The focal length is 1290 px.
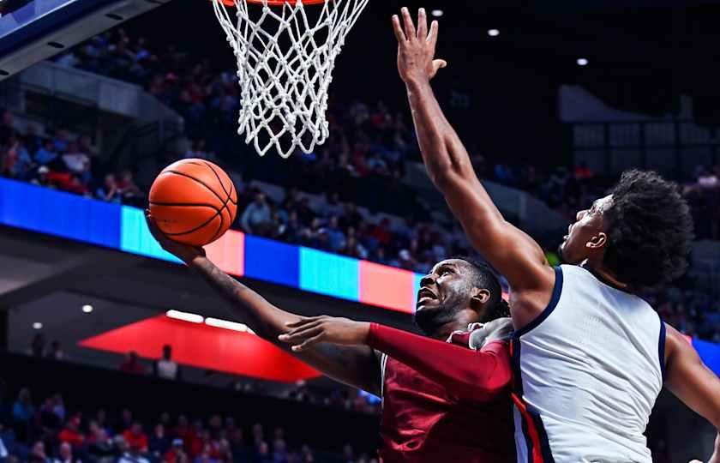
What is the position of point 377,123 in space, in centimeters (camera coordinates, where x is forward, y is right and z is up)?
(2109, 29, 175)

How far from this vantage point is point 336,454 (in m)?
15.7

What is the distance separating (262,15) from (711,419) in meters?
3.00

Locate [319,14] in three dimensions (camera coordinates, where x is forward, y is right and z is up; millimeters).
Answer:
(6434, -202, 1080)

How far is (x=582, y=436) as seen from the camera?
2.93 metres

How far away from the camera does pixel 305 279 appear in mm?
14820

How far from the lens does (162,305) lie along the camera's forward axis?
56.0 ft

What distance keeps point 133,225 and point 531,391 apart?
11.0 m

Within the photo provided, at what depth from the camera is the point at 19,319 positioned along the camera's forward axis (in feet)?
57.9

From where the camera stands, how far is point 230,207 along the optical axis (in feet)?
12.8

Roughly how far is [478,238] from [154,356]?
16953mm

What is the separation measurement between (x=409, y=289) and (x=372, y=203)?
3.39 metres

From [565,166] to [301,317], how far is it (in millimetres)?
22212

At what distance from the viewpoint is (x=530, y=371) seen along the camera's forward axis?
3.01 m

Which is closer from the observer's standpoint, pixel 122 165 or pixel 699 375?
pixel 699 375

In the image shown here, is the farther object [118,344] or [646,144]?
[646,144]

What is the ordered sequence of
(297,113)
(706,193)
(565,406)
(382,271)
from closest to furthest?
(565,406) < (297,113) < (382,271) < (706,193)

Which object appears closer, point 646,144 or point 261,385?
point 261,385

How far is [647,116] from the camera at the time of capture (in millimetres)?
25656

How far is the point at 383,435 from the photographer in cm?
339

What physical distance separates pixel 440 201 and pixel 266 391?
4177 mm

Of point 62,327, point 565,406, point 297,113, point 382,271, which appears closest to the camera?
point 565,406

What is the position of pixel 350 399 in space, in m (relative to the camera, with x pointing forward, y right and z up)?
(17.94, -0.14, -2.32)
